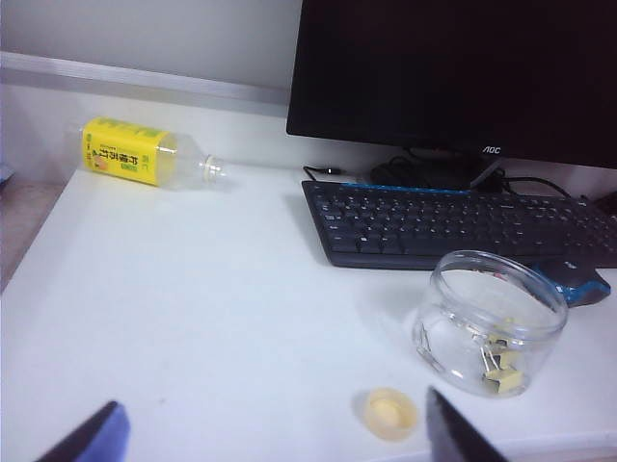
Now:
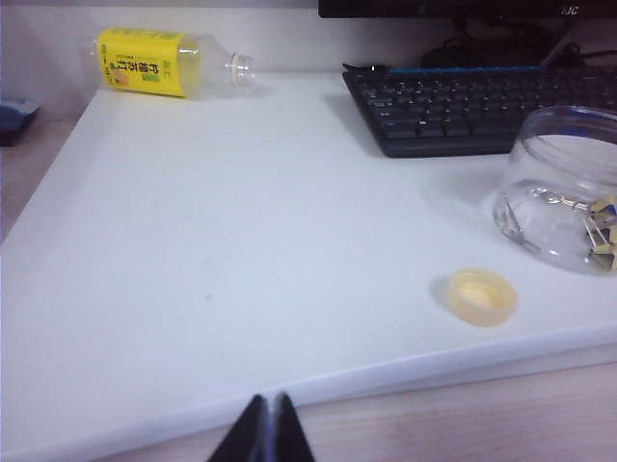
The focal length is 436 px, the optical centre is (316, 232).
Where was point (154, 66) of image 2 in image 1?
[134, 159]
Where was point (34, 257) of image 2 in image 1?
[8, 348]
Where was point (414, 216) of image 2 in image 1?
[347, 328]
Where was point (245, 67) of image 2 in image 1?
[217, 168]
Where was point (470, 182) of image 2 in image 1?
[398, 297]
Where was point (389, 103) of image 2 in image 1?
[338, 217]
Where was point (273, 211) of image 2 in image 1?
[227, 314]
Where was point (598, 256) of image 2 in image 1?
[489, 381]
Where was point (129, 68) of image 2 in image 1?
[110, 157]
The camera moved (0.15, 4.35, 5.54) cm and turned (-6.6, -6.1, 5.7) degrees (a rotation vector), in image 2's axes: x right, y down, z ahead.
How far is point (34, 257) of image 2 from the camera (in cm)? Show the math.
Same point in image 1: (8, 348)
Lens distortion: small
Corrected for the turn = (8, 348) rotated by (6.6, 6.1, -5.7) degrees = (89, 315)
Shift in y = 315 - 257 = 58 px
Pixels from centre = 315 - 232 = 83 px
Depth = (focal length * move down - pixels from centre * move ahead) / shift = (436 * 4.35 - 83 * 5.54) / 58 = (1896.6 - 459.82) / 58 = 1436.78 / 58 = 24.8 cm
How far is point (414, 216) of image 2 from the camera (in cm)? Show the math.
Same point in image 1: (347, 328)
Lens distortion: small
Corrected for the turn = (347, 328) rotated by (6.6, 6.1, -5.7) degrees = (400, 272)
Shift in y = 272 - 216 = 56 px
Pixels from centre = 272 - 232 = 40 px
Depth = (focal length * move down - pixels from centre * move ahead) / shift = (436 * 4.35 - 40 * 5.54) / 56 = (1896.6 - 221.6) / 56 = 1675 / 56 = 29.9 cm
